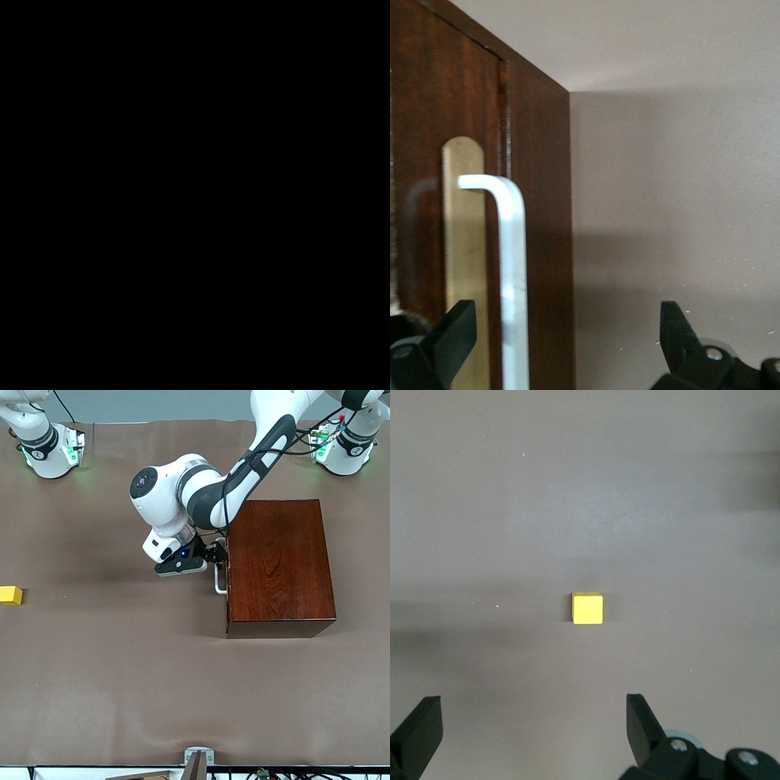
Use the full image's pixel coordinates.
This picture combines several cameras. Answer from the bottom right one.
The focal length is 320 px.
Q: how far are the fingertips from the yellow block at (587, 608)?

38.3 cm

